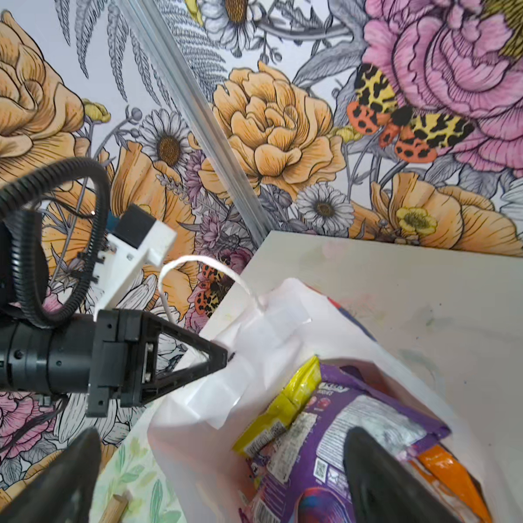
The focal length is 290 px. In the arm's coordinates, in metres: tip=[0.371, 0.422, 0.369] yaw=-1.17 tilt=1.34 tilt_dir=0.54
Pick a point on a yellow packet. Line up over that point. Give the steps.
Yellow packet: at (272, 422)
Where the gripper would land: below the picture
Error right in the picture ≈ -0.059 m
Error up in the picture ≈ 0.099 m
Picture right, in the arm's axes = (cos(yaw), sin(yaw)) = (cos(-1.17), sin(-1.17)) = (0.390, -0.921)
Picture up, in the arm's axes = (-sin(yaw), cos(yaw)) = (0.921, 0.390)
Move = error right * picture right + error up * picture up = -0.059 * (0.390, -0.921) + 0.099 * (0.921, 0.390) = (0.068, 0.093) m
New position = tip + move = (0.371, 0.422) + (0.068, 0.093) = (0.439, 0.515) m
Distance to move = sqrt(0.068^2 + 0.093^2) = 0.115 m
Lined up before the move (within 0.02 m)? 0.115 >= 0.02, so no
